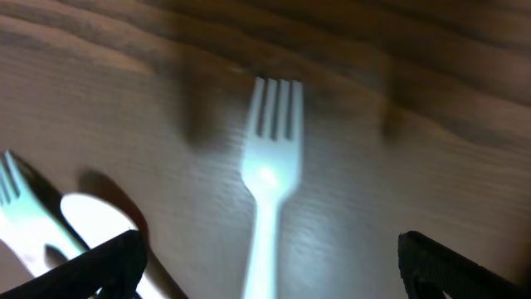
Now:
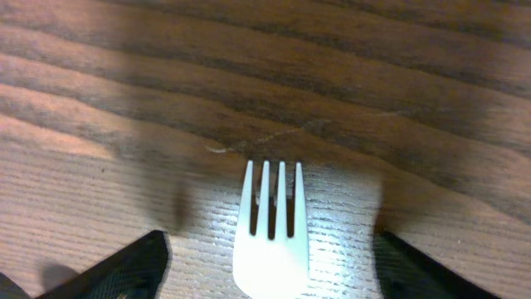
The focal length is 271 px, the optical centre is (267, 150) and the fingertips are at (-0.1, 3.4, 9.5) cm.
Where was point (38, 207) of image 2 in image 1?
[84, 116]
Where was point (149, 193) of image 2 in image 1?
[178, 106]
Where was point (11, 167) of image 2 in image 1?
[66, 79]
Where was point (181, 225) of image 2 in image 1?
[202, 136]
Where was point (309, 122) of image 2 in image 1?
[307, 48]
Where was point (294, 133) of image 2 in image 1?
[296, 56]
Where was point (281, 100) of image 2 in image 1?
[286, 29]
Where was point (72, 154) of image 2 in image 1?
[118, 69]
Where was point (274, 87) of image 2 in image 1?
[280, 18]
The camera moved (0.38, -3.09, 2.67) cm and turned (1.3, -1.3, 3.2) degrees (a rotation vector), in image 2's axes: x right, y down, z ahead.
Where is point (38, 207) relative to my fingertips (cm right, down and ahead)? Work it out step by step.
In image 1: (84, 116)
Lens distortion: small
Corrected for the turn = (84, 116) rotated by (-1.3, 1.3, -3.2) degrees = (92, 133)
Parallax in y = 133 - 207 = -74 px
Pixels from centre = 133 - 150 = -17 px
Depth = (focal length · move down - pixels from centre · move ahead) / parallax = (271 · (-3.09) - (-17) · 2.67) / (-74) = (-837.39 - (-45.39)) / (-74) = -792 / (-74) = 10.7 cm
Right of the camera ≈ -9.2 cm
Down from the camera ≈ 2.3 cm
From the fingertips = (right, down, depth) - fingertips = (-9.2, 2.3, 10.7) - (-0.1, 3.4, 9.5) = (-9.1, -1.1, 1.2) cm
Would closing now pinch that exact spot? no
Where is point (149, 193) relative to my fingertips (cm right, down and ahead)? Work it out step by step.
In image 1: (178, 106)
Lens distortion: small
Corrected for the turn = (178, 106) rotated by (-1.3, 1.3, -3.2) degrees = (183, 117)
Parallax in y = 117 - 193 = -76 px
Pixels from centre = 117 - 150 = -33 px
Depth = (focal length · move down - pixels from centre · move ahead) / parallax = (271 · (-3.09) - (-33) · 2.67) / (-76) = (-837.39 - (-88.11)) / (-76) = -749.28 / (-76) = 9.9 cm
Right of the camera = (x - centre x) · depth / focal length = (149 - 267) · 9.9 / 271 = -4.3 cm
Down from the camera = (y - centre y) · depth / focal length = (193 - 150) · 9.9 / 271 = 1.6 cm
From the fingertips = (right, down, depth) - fingertips = (-4.3, 1.6, 9.9) - (-0.1, 3.4, 9.5) = (-4.2, -1.8, 0.4) cm
Would closing now pinch that exact spot? maybe
